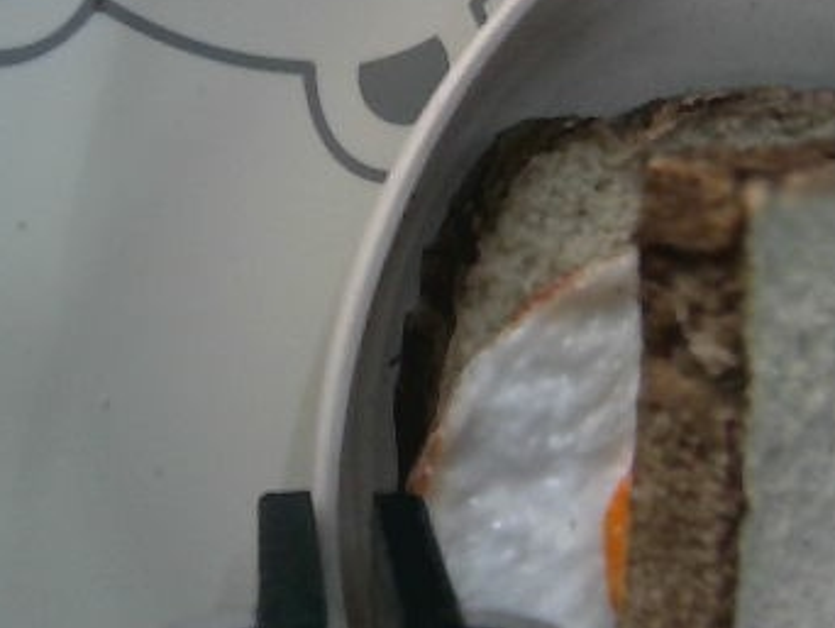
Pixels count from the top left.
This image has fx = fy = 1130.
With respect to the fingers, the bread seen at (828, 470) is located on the right.
